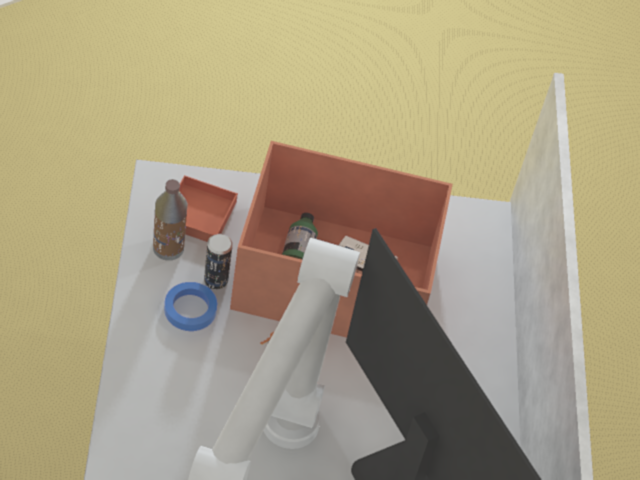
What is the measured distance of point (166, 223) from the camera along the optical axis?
3.157m

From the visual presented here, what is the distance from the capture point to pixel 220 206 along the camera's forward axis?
3364 mm

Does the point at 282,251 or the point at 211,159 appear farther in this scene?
the point at 211,159

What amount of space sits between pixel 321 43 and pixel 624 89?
95.7 cm

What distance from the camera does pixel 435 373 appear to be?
8.788 feet

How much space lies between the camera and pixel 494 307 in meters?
3.287

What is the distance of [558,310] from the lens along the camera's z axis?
9.426 ft

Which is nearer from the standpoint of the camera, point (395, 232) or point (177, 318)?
point (177, 318)

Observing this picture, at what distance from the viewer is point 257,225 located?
10.876 feet

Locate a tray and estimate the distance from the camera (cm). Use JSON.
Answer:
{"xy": [206, 207], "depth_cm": 335.8}

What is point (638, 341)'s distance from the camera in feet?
13.427

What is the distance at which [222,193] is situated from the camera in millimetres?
3370

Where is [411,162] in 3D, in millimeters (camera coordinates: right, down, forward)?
(268, -227, 4392)

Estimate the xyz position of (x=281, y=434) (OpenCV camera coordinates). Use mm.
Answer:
(-77, 387, 2987)

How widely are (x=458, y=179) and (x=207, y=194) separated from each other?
1.193m

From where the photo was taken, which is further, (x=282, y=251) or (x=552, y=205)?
(x=282, y=251)

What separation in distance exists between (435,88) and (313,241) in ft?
6.194

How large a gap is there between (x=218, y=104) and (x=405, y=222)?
4.190 ft
